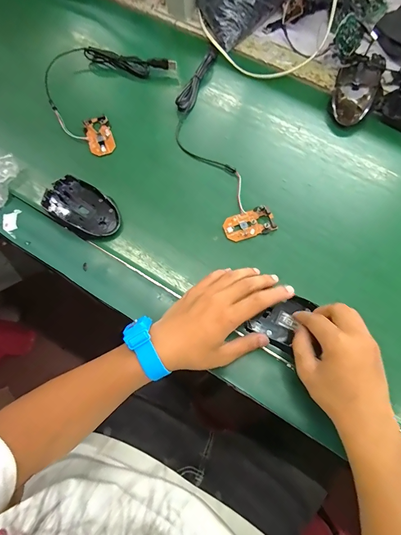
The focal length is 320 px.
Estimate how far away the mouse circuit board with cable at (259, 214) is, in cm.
46.6
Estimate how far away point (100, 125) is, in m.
0.48
